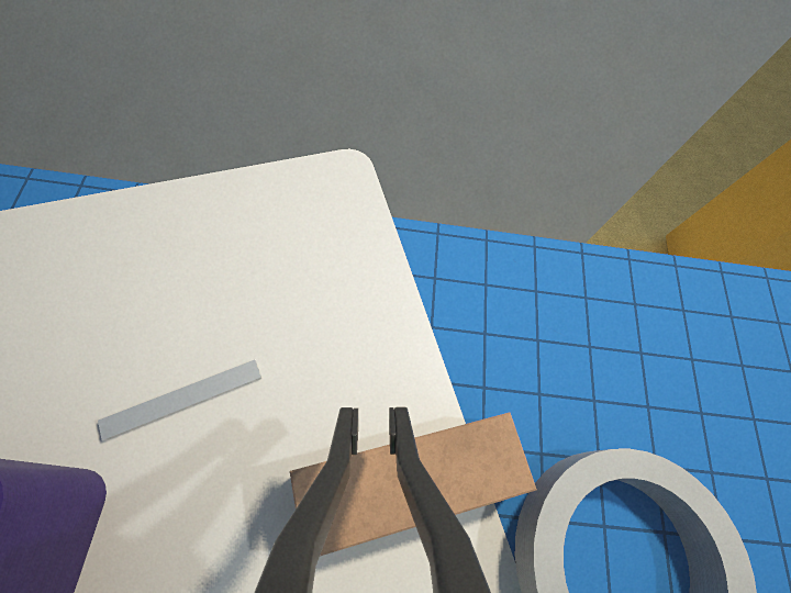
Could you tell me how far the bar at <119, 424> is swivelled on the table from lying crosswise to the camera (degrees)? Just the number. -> 24
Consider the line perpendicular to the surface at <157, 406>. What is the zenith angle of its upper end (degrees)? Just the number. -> 0
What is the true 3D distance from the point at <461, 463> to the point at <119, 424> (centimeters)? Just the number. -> 16.8
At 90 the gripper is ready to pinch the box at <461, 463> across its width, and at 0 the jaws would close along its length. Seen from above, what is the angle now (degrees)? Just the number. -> 14
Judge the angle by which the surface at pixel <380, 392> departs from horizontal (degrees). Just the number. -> 0
